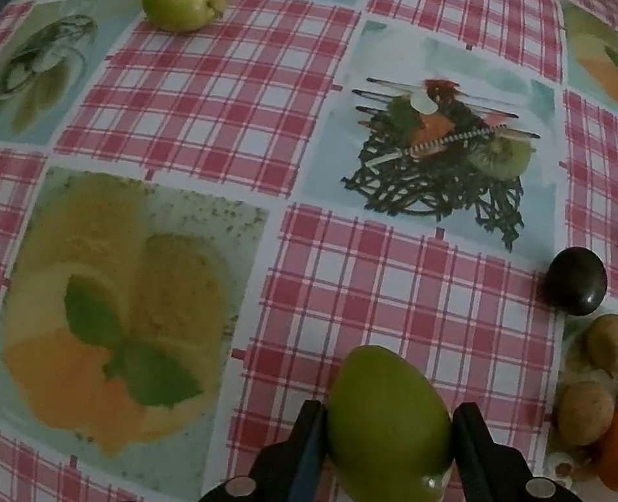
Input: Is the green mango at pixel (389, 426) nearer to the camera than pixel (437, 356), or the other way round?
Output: green mango at pixel (389, 426)
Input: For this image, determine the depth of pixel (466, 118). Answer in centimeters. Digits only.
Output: 17.4
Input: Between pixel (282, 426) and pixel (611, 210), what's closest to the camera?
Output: pixel (282, 426)
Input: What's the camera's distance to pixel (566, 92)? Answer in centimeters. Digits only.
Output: 18.6
